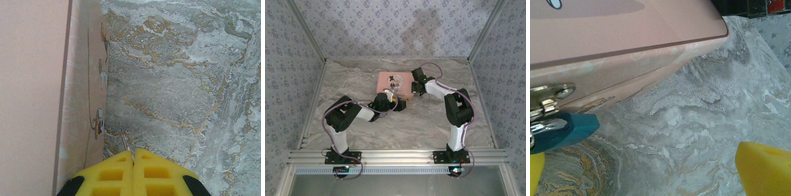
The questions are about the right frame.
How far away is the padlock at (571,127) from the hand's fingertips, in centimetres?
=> Around 3.5 cm to the padlock at (571,127).
